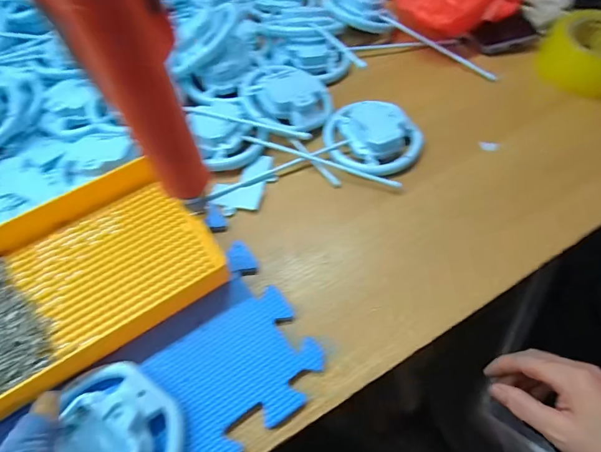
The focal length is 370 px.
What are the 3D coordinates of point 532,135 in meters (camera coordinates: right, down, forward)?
(0.268, -0.105, 0.432)

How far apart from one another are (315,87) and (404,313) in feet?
0.907

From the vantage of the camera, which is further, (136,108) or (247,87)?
(247,87)

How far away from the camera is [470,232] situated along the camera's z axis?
368 mm

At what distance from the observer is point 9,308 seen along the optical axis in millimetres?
307

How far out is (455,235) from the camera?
36.6cm

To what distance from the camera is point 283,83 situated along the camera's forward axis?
0.419 m

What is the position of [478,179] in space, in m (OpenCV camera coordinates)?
(0.191, -0.050, 0.401)

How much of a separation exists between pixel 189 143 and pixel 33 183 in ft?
0.931

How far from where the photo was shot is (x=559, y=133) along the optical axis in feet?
1.414

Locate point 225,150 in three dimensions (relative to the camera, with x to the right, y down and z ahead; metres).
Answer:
(-0.080, -0.080, 0.399)

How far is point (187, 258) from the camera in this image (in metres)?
0.332

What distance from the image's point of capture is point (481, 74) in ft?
1.605

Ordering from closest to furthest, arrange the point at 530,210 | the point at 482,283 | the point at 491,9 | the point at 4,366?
the point at 4,366 → the point at 482,283 → the point at 530,210 → the point at 491,9

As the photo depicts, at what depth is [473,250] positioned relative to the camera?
0.357 meters

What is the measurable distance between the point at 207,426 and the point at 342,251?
0.180 meters

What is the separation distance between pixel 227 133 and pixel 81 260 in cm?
18.8

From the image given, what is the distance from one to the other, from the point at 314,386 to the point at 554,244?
0.257m

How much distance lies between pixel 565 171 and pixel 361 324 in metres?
0.281

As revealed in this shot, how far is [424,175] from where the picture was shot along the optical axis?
40.2 cm

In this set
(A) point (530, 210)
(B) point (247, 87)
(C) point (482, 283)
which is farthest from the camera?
(B) point (247, 87)

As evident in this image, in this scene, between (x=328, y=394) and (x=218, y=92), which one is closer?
(x=328, y=394)
